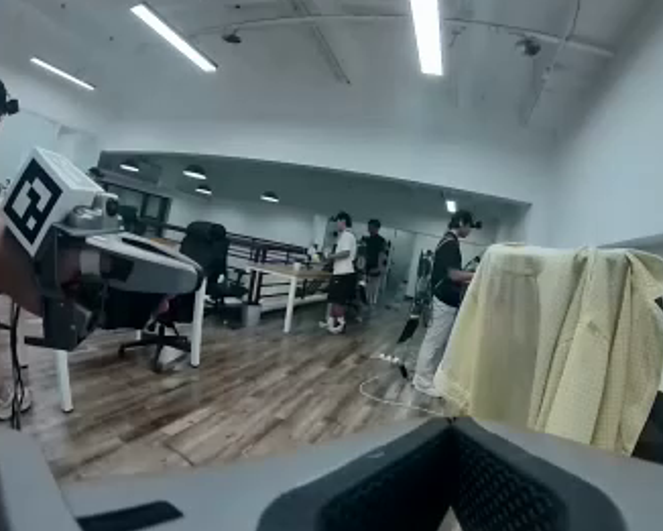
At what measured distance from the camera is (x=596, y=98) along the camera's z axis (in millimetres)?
1715

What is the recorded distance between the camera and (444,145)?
3.55 metres

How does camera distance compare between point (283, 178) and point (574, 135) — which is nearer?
point (574, 135)

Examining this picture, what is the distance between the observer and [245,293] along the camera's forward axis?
4421 mm

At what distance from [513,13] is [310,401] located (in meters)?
3.49

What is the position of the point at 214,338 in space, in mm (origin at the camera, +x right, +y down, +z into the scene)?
(-1315, 783, 3555)

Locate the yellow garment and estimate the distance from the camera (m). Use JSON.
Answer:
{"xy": [552, 340], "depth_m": 0.315}

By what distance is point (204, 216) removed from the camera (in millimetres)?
7185

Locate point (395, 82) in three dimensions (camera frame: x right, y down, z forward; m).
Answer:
(0.667, -2.360, 3.619)

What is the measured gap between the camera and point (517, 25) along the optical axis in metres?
1.84

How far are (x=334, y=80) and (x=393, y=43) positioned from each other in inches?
54.00

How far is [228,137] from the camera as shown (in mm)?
4860

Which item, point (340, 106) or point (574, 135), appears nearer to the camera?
point (574, 135)

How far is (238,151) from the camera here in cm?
477.3

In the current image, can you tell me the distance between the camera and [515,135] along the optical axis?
10.373ft

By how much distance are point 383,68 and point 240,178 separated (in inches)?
163.88

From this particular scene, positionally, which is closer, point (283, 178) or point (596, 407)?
point (596, 407)

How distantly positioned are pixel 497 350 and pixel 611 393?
20.6 centimetres
